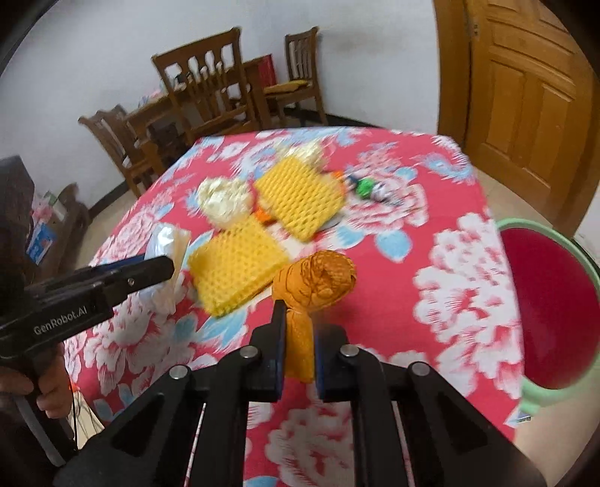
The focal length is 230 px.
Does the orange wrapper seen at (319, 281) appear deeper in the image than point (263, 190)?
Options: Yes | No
No
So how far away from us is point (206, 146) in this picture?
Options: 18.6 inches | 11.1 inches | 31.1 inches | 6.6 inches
18.6 inches
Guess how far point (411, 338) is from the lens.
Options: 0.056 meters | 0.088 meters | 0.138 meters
0.138 meters
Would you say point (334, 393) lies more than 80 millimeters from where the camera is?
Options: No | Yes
No
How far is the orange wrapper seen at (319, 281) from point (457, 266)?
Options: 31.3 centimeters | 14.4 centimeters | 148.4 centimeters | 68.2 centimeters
14.4 centimeters
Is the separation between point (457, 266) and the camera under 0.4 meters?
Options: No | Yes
Yes
